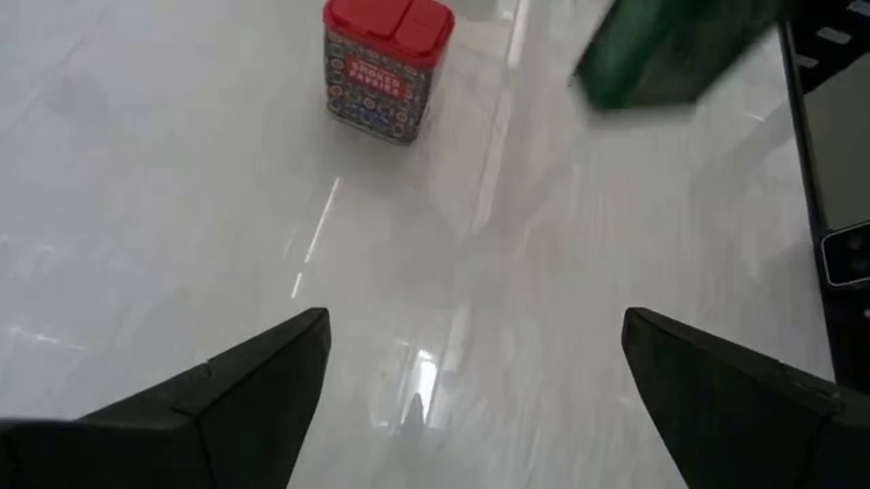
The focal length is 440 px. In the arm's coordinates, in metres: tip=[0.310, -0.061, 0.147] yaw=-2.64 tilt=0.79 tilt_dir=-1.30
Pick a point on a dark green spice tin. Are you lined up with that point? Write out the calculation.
Dark green spice tin: at (665, 55)
Spot straight below the gripper: (396, 390)
Gap right in the image ≈ 0.063 m
Gap up in the image ≈ 0.091 m
Image right, in the arm's axes = (cos(yaw), sin(yaw)) = (cos(-2.64), sin(-2.64)) = (-0.877, -0.481)
Image up, in the arm's axes = (-sin(yaw), cos(yaw)) = (0.481, -0.877)
Move = gap right × image right + gap up × image up = 0.063 × (-0.877, -0.481) + 0.091 × (0.481, -0.877) = (-0.011, -0.110) m
Goal = tip + move = (0.310, -0.061) + (-0.011, -0.110) = (0.299, -0.171) m
Distance to move = √((-0.011)² + (-0.110)²) = 0.111 m
Lined up (within 0.02 m)? 0.111 ≥ 0.02, so no
